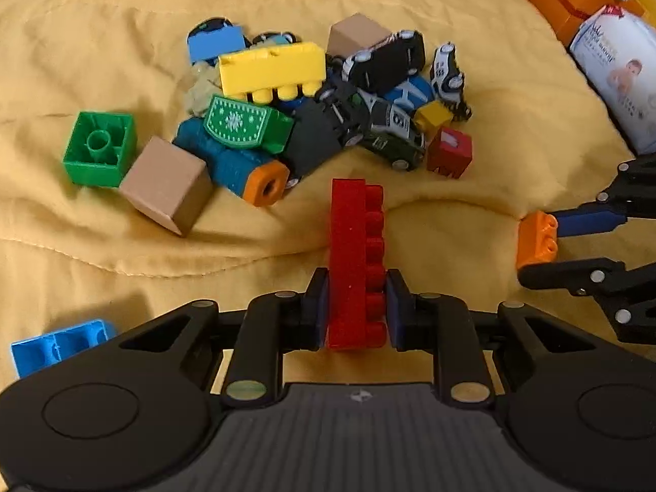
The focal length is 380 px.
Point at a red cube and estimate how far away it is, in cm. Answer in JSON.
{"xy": [449, 152], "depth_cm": 19.5}
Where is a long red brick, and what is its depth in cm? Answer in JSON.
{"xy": [355, 259], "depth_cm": 14.1}
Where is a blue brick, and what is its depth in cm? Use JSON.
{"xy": [61, 345], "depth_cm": 10.2}
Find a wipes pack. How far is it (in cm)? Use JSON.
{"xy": [635, 86], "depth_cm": 29.6}
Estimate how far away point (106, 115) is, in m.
0.15
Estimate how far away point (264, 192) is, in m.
0.16
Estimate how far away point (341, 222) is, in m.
0.15
